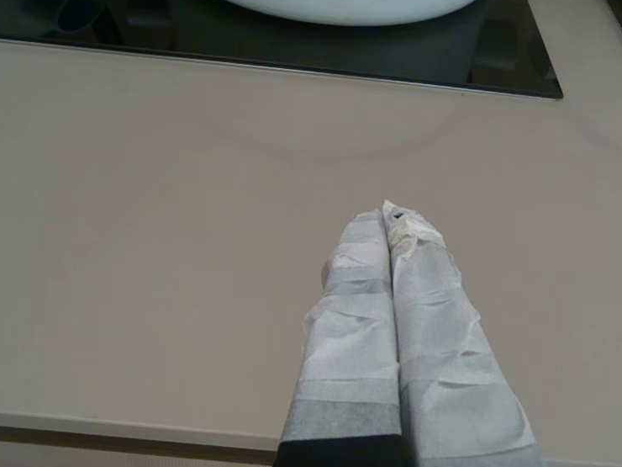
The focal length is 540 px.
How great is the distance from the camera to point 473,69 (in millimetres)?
409

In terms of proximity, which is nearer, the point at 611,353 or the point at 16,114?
the point at 611,353

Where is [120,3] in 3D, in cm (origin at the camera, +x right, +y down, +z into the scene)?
(-15.3, -18.5, 45.2)

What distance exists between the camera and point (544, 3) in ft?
1.58

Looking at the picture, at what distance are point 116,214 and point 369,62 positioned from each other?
0.22 meters

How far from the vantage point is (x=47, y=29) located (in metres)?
0.42

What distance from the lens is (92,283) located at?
28.0 cm

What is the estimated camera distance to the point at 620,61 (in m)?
0.43

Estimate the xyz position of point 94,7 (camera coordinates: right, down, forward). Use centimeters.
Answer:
(-17.2, -18.0, 44.6)

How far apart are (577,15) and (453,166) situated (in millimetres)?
247

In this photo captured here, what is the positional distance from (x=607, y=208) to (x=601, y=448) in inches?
6.05

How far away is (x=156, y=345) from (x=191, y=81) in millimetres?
208

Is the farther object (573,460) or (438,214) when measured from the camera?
(438,214)

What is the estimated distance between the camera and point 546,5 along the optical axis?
1.574ft

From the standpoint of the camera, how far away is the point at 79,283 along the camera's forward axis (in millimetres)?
280

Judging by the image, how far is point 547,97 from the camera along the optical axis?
390 mm

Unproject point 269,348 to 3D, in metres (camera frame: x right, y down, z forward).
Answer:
(-0.019, 0.055, 0.257)

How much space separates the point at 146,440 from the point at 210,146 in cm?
18.3

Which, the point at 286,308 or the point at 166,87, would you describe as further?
the point at 166,87

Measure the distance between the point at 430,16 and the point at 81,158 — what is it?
0.29 meters

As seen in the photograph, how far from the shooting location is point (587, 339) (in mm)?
262
